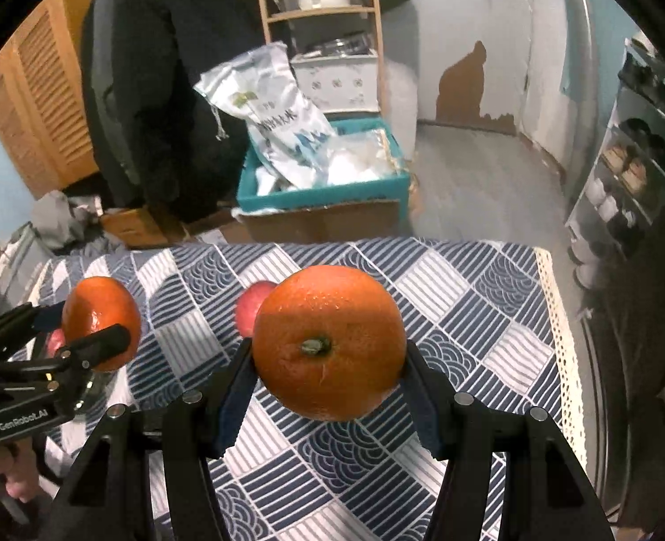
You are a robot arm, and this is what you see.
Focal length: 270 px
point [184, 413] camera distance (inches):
2.5
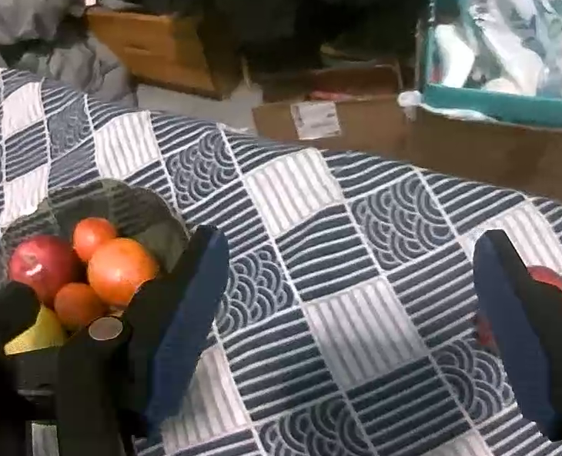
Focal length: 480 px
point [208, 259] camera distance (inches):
4.4
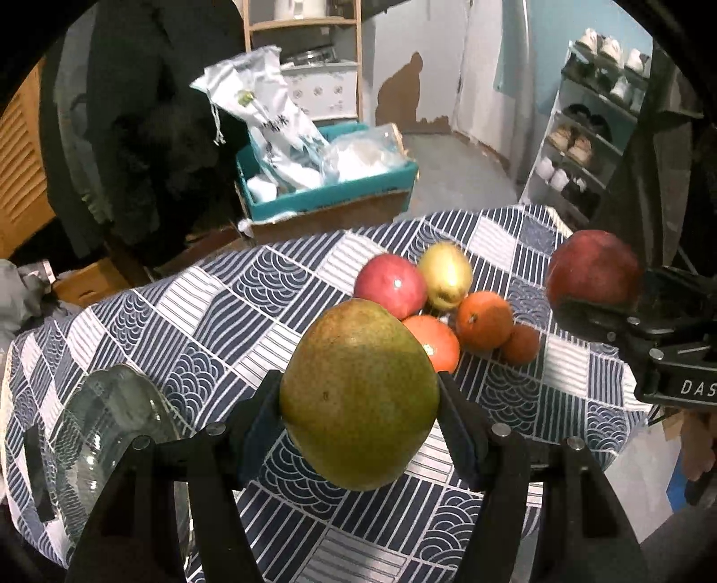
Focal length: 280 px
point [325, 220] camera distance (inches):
20.4
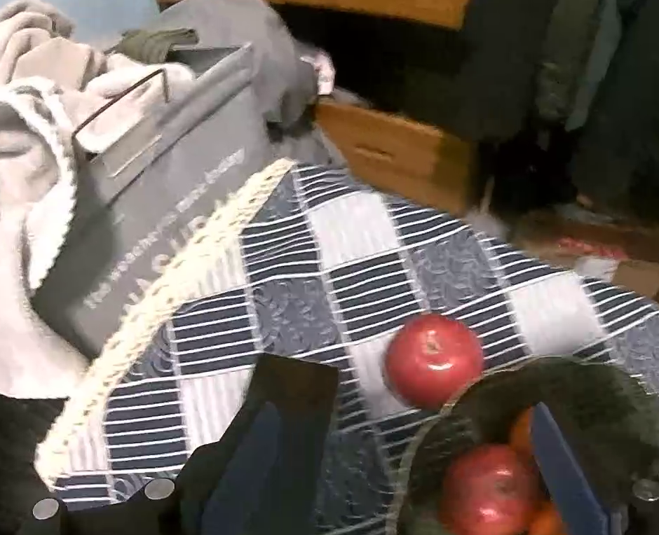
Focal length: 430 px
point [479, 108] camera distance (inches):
21.2
